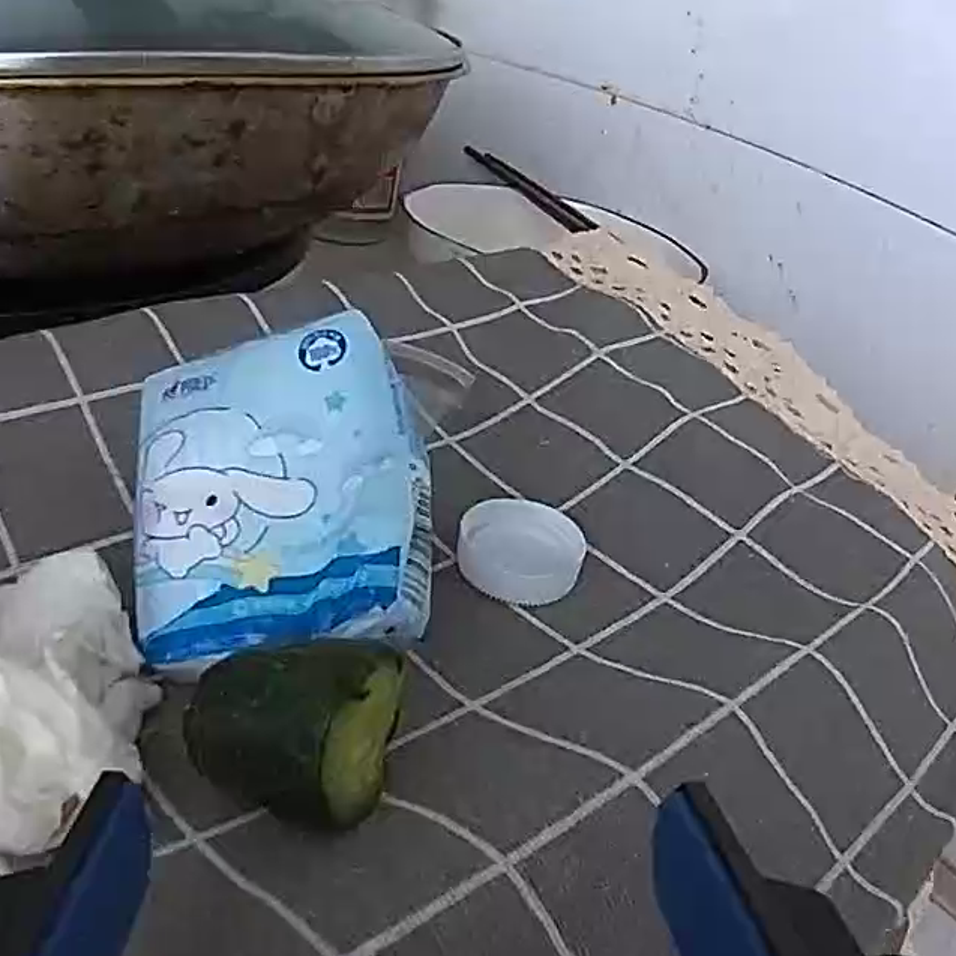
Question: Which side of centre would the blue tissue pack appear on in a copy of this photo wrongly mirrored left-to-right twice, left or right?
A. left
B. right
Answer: A

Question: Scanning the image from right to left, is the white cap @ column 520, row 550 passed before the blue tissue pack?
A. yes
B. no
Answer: A

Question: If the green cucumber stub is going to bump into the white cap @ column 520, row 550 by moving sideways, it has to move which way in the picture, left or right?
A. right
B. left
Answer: A

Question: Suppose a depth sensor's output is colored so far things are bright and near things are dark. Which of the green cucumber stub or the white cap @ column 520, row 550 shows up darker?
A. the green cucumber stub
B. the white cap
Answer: A

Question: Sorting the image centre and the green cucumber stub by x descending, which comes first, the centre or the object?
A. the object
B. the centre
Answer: B

